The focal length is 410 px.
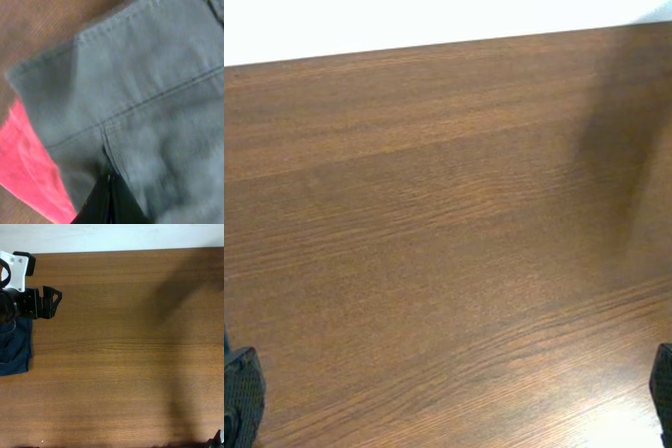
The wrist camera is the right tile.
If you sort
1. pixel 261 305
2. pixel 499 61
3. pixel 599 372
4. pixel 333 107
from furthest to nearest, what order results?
pixel 499 61, pixel 333 107, pixel 599 372, pixel 261 305

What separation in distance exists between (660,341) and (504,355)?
7.61 inches

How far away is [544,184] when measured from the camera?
0.505 m

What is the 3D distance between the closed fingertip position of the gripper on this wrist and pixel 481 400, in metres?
0.336

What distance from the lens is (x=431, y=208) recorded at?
18.16 inches

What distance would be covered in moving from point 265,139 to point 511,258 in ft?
0.996

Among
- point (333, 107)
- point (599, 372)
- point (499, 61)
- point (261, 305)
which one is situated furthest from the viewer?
point (499, 61)

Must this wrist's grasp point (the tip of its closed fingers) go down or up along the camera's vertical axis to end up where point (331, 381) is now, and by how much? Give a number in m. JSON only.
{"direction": "down", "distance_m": 0.113}

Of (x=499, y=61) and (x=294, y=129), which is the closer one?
(x=294, y=129)

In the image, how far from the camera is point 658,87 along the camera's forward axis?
613mm

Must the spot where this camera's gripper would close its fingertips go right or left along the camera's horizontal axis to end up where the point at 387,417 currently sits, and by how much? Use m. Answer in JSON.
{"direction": "left", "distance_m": 0.058}

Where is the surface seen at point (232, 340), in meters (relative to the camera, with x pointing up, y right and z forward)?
(-0.107, -0.197, 0.374)

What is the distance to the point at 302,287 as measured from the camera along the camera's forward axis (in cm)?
40.2

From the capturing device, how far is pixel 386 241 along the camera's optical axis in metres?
0.436

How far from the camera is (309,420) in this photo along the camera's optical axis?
1.191ft

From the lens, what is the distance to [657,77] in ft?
2.035

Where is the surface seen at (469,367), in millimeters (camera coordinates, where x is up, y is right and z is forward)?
(-145, 22, 407)

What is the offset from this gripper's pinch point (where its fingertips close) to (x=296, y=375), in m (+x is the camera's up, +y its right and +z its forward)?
(-0.105, -0.141, 0.278)

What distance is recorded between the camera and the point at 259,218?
1.372 ft

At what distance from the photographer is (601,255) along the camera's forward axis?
48.6 cm

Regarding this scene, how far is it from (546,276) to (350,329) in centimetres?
22.2

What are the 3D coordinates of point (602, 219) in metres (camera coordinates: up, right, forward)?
(0.005, 0.196, 0.504)

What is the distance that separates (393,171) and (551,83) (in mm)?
270

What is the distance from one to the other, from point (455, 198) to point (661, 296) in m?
0.277

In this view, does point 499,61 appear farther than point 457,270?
Yes

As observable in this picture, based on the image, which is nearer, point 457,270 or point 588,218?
point 457,270

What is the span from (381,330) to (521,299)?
0.155 meters
